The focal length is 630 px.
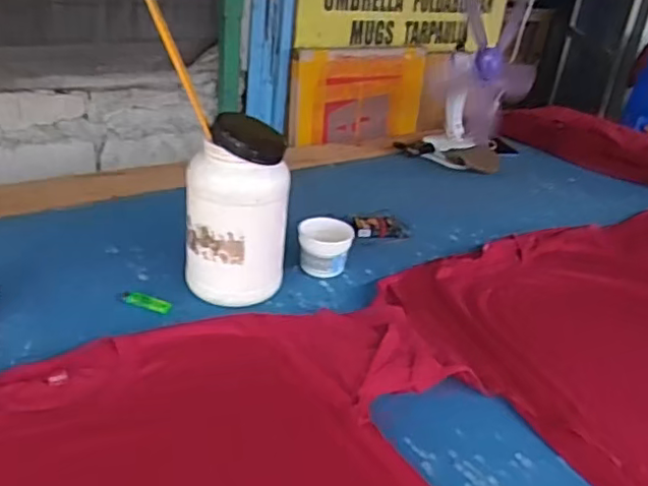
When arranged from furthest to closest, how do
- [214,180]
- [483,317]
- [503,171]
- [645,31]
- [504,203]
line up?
[645,31], [503,171], [504,203], [483,317], [214,180]

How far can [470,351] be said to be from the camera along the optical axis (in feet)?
3.020

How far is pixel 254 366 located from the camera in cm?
83.9

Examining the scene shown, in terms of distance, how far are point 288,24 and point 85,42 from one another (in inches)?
19.44

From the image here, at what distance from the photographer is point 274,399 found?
2.612ft

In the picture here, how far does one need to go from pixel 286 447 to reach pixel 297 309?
0.293 meters

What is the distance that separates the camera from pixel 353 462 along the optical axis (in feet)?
2.378

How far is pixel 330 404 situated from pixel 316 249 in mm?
335

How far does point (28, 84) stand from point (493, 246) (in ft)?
3.374

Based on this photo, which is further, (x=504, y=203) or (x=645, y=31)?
(x=645, y=31)

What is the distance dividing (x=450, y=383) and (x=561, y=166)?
3.409 feet

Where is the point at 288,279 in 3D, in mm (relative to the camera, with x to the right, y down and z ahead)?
(-61, 61, 1073)

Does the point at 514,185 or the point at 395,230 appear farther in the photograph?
the point at 514,185

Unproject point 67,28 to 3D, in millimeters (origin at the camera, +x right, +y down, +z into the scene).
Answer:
(-568, -474, 1398)

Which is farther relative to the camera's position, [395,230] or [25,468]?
[395,230]

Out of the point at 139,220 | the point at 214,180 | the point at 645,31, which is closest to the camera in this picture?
the point at 214,180

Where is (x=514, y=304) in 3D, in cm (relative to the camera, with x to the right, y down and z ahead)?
(31.5, 10.2, 104.3)

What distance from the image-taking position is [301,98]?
1652mm

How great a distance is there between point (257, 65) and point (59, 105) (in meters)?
0.500

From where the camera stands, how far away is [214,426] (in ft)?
2.499

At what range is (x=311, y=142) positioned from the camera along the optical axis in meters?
1.714

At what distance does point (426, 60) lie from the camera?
71.52 inches

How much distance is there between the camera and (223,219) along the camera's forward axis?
90.3 cm
